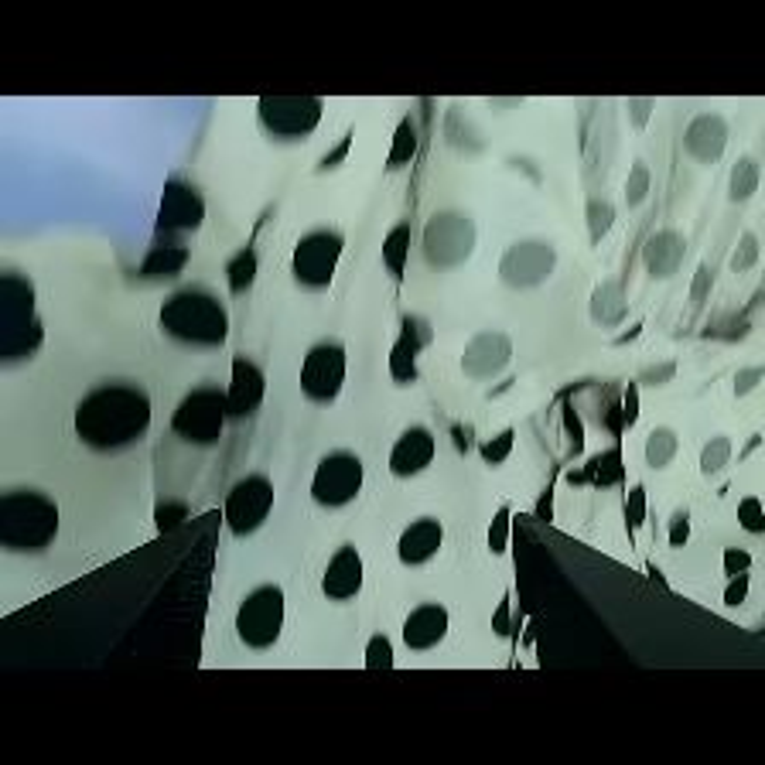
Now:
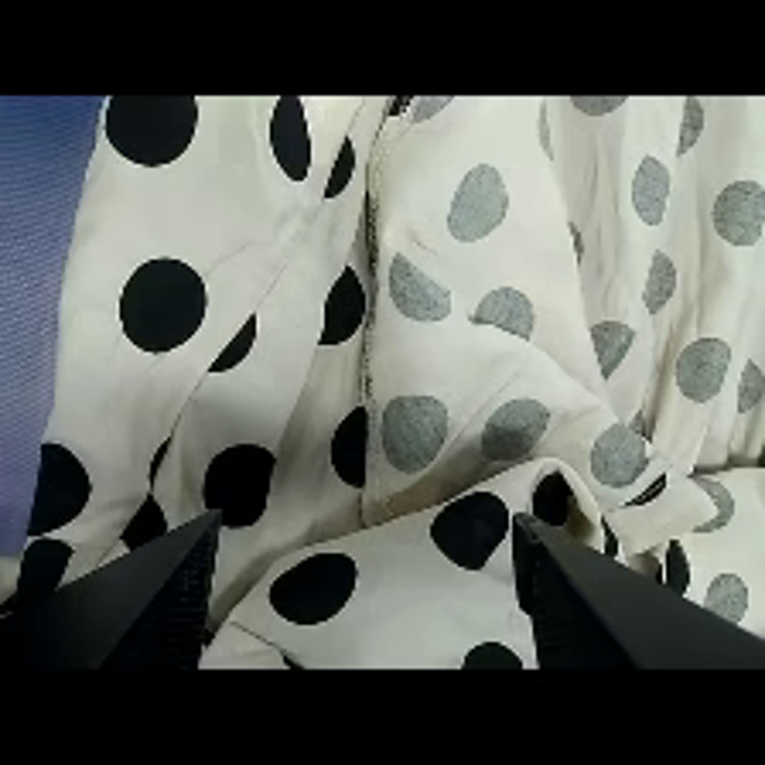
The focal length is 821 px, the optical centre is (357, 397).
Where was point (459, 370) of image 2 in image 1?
[491, 199]
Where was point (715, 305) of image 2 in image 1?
[678, 209]
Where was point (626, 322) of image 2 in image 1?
[611, 205]
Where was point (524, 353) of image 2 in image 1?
[539, 199]
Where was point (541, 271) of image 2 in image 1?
[556, 143]
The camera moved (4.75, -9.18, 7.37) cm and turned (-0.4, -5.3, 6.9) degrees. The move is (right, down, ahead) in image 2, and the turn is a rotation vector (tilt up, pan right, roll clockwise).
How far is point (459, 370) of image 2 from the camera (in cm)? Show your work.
Same point in image 1: (491, 199)
Lens distortion: small
Without the rotation = (491, 199) rotated by (0.4, 5.3, -6.9) degrees = (545, 170)
Disparity in y = 170 - 370 = -200 px
Pixels from centre = 170 - 397 = -227 px
Depth = (focal length * move down - pixels from centre * move ahead) / disparity = (821 * (-9.18) - (-227) * 7.37) / (-200) = (-7536.78 - (-1672.99)) / (-200) = -5863.79 / (-200) = 29.3 cm
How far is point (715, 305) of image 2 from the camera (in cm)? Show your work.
Same point in image 1: (678, 209)
Lens distortion: small
Without the rotation = (678, 209) rotated by (0.4, 5.3, -6.9) degrees = (743, 152)
Disparity in y = 152 - 305 = -153 px
Pixels from centre = 152 - 397 = -245 px
Depth = (focal length * move down - pixels from centre * move ahead) / disparity = (821 * (-9.18) - (-245) * 7.37) / (-153) = (-7536.78 - (-1805.65)) / (-153) = -5731.13 / (-153) = 37.5 cm
